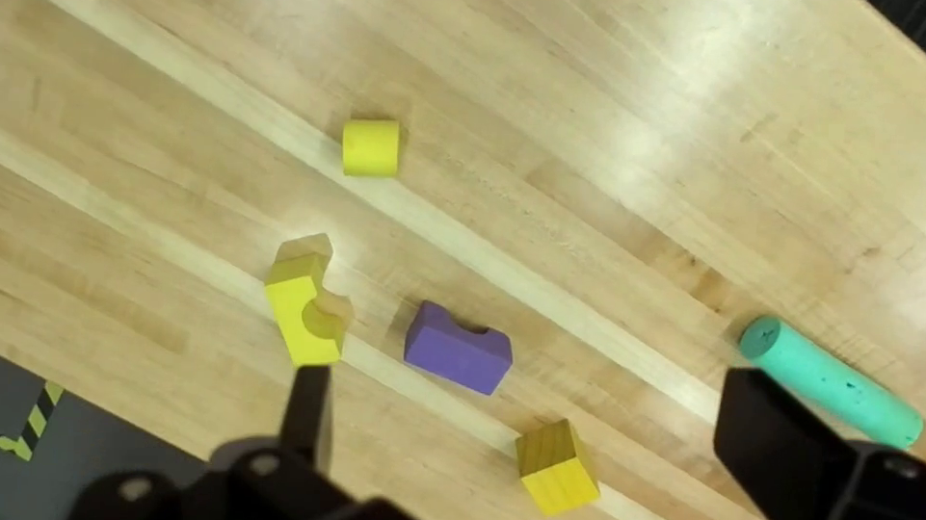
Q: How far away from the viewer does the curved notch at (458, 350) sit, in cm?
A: about 53.1cm
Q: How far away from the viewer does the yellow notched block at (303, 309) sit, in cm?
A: about 52.6cm
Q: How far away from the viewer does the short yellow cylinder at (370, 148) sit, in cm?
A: about 45.8cm
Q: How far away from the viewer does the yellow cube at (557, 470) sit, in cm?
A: about 57.5cm
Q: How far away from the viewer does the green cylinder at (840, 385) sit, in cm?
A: about 54.3cm
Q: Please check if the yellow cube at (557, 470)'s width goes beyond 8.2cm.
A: no
